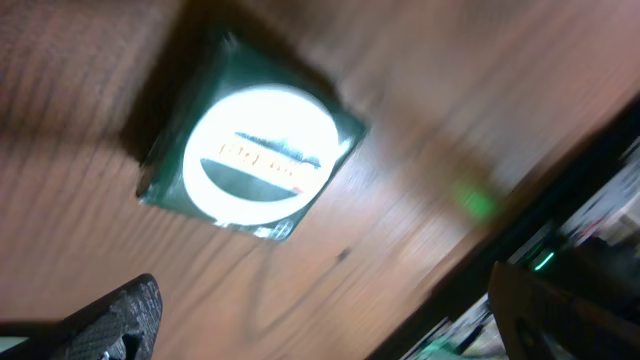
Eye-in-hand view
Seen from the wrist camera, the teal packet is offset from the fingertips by 2 centimetres left.
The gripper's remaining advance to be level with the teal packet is 3 centimetres.
